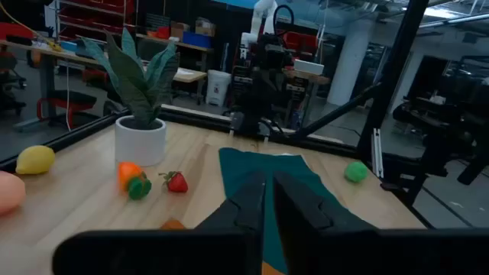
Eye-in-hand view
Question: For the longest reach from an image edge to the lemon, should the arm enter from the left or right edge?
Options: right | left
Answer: right

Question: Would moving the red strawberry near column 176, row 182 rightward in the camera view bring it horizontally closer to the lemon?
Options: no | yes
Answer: no

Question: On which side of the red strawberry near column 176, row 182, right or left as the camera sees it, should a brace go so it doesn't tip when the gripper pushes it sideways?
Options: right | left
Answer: left

